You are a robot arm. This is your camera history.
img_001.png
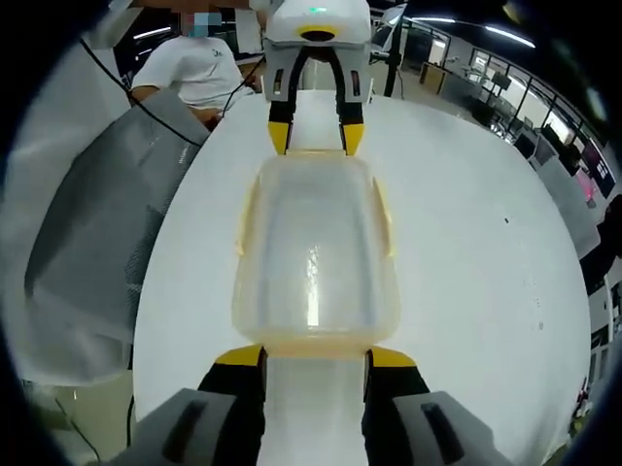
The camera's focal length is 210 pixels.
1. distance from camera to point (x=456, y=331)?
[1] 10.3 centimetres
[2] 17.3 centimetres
[2] 17.3 centimetres
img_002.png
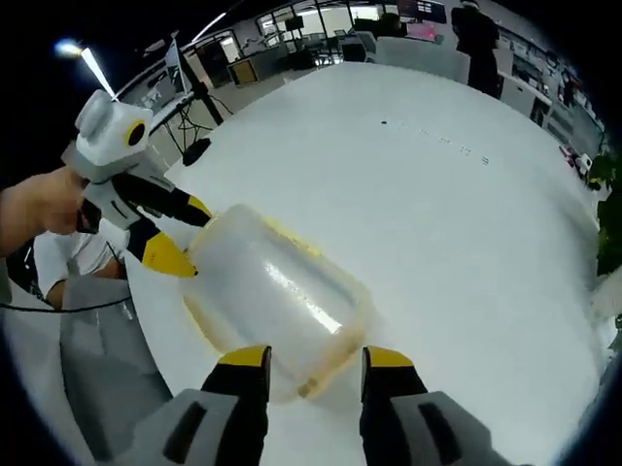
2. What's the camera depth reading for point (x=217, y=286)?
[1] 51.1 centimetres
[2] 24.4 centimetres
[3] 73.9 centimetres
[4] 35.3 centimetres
[2] 24.4 centimetres
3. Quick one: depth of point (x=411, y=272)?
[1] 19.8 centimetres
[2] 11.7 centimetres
[1] 19.8 centimetres
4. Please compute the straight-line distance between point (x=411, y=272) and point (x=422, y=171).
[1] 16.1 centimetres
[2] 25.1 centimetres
[1] 16.1 centimetres
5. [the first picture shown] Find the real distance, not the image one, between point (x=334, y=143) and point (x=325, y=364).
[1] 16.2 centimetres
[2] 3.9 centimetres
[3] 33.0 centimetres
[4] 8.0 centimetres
[3] 33.0 centimetres
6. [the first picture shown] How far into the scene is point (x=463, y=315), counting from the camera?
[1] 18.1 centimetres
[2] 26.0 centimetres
[1] 18.1 centimetres
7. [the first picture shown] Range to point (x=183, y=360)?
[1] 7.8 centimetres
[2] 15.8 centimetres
[2] 15.8 centimetres
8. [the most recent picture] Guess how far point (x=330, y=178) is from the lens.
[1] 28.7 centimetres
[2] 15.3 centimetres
[1] 28.7 centimetres
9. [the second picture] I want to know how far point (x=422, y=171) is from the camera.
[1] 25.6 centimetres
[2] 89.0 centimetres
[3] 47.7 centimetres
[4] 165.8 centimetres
[1] 25.6 centimetres
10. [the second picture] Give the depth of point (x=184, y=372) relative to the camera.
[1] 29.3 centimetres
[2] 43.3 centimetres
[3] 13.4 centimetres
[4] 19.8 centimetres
[4] 19.8 centimetres
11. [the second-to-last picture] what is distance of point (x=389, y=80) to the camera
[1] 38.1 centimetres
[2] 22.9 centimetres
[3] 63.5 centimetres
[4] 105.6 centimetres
[3] 63.5 centimetres
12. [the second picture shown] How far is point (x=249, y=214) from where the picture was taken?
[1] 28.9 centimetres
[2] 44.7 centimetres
[1] 28.9 centimetres
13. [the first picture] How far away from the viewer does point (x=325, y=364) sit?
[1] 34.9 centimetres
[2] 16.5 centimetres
[2] 16.5 centimetres
